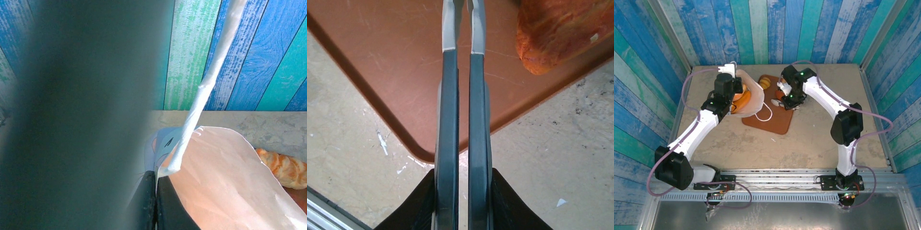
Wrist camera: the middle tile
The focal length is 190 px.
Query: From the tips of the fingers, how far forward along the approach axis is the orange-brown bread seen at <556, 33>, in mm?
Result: The orange-brown bread seen at <556, 33> is 90 millimeters ahead.
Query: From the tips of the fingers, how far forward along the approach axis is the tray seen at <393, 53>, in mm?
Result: The tray seen at <393, 53> is 147 millimeters ahead.
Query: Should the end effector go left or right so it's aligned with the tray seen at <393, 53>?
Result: Left, judging by the image.
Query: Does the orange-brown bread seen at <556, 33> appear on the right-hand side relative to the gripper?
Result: Yes
